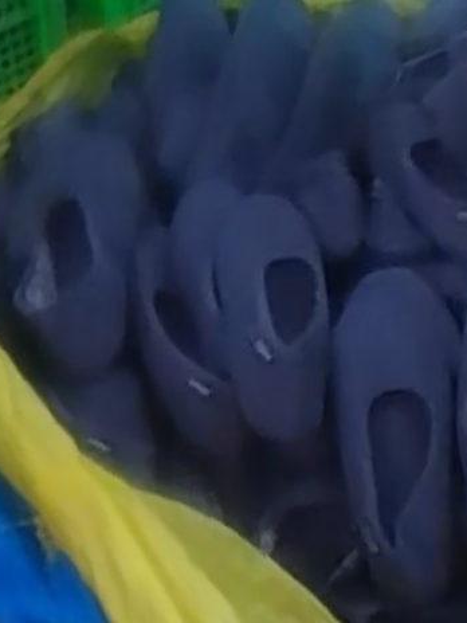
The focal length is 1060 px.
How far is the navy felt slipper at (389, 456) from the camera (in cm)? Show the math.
Opposite edges: (395, 266), (395, 597)
True size across the view ≈ 28.5 cm
Size in the image = 597 − 266 = 331 px
Distance from the camera = focal length × true size / size in the image = 1060 × 28.5 / 331 = 91.3 cm
